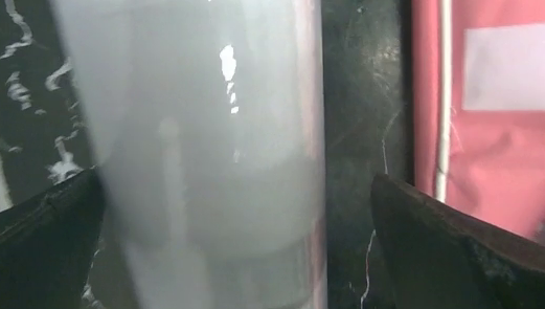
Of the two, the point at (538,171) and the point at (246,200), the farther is the point at (538,171).
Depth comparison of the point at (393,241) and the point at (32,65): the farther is the point at (32,65).
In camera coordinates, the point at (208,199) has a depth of 4.9 inches.
